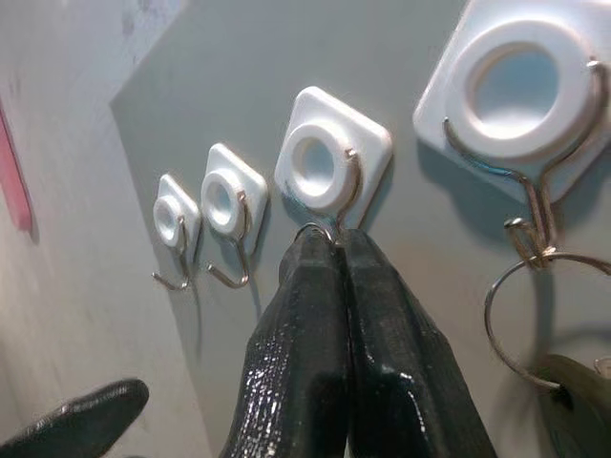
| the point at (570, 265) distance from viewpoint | 8.7 centimeters |
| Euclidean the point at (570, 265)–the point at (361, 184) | 5.8 centimeters |
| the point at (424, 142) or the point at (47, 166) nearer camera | the point at (424, 142) |
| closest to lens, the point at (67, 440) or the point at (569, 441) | the point at (569, 441) |
